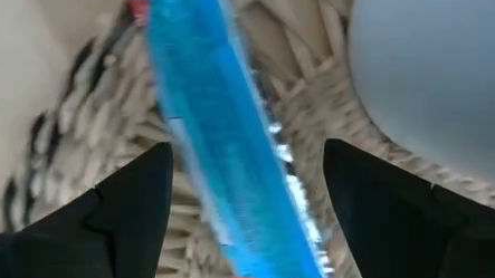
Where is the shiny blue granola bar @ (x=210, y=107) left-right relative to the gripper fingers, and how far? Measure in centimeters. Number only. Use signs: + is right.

-1.1

